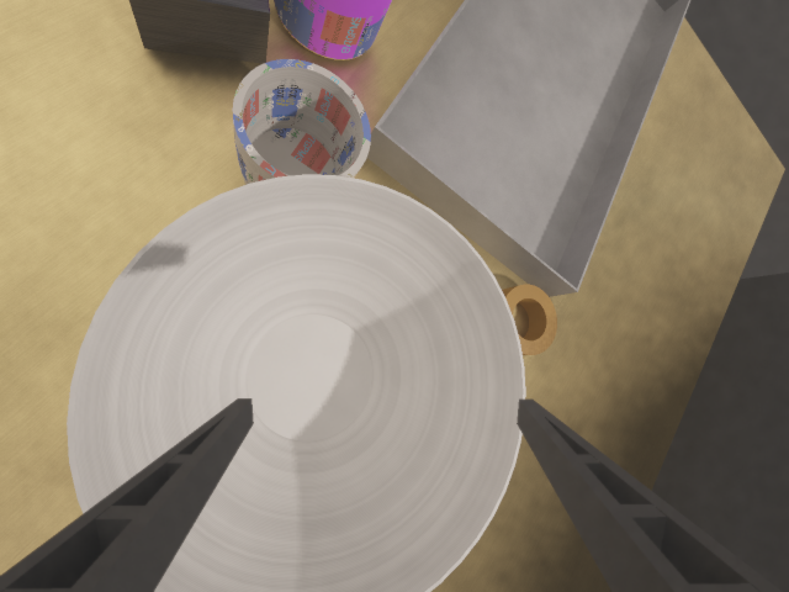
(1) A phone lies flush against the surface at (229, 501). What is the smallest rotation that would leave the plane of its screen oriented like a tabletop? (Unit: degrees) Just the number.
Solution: 53
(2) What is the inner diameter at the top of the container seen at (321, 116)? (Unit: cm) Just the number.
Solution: 6.1
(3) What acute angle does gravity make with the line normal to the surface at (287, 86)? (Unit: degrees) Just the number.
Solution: 88
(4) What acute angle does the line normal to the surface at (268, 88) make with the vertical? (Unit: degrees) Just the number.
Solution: 88
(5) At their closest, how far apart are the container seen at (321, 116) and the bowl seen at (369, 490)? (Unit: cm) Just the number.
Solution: 1.3
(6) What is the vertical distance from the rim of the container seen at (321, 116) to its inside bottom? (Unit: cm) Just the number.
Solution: 5.2
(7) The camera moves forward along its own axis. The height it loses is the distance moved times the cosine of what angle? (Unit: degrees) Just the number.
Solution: 23
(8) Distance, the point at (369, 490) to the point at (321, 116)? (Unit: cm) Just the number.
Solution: 21.8
